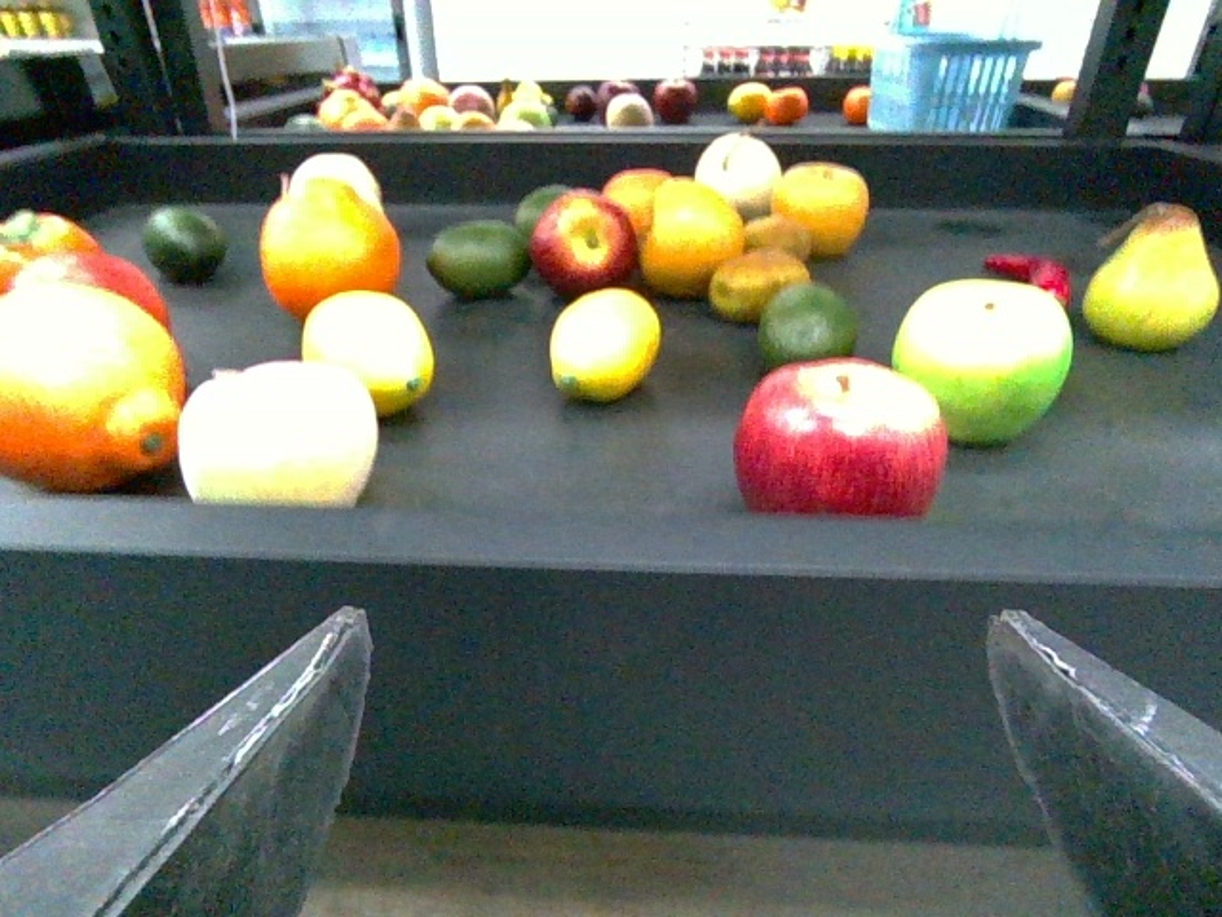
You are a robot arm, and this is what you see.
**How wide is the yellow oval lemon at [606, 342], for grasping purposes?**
around 2.6 inches

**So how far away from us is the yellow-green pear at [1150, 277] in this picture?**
around 18.9 inches

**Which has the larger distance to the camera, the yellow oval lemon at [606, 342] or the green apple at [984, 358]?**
the yellow oval lemon

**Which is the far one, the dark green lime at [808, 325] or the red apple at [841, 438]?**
the dark green lime

